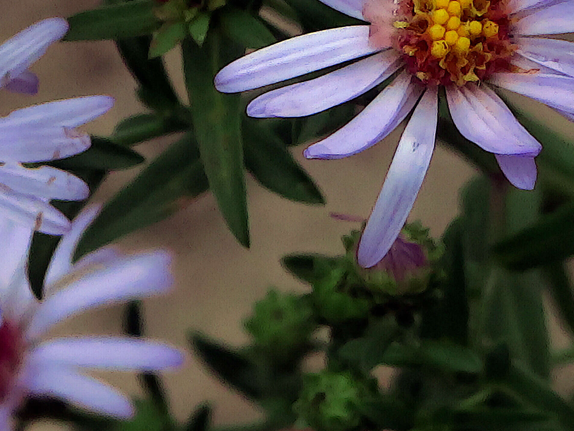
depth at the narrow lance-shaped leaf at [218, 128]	0.138 metres
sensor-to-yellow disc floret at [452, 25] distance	0.135 metres
